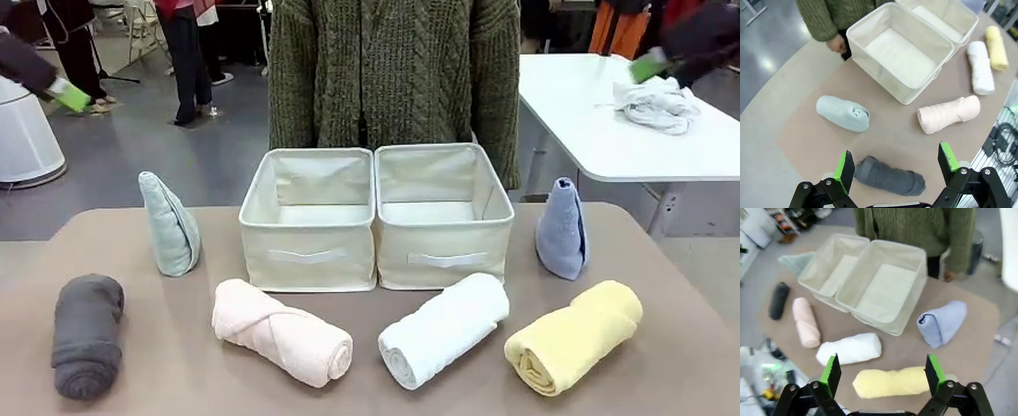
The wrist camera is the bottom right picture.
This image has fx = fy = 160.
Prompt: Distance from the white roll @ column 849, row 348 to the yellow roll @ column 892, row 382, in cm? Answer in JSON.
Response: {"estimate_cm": 17.4}

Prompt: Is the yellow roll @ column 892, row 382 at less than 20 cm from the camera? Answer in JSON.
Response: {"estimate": false}

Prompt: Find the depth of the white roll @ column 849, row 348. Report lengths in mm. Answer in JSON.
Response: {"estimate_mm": 494}

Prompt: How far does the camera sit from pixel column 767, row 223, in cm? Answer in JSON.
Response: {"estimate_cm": 271.1}

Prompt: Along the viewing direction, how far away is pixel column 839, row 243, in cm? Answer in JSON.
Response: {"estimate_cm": 66.7}

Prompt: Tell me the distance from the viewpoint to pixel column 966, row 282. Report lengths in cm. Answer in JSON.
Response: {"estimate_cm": 149.9}

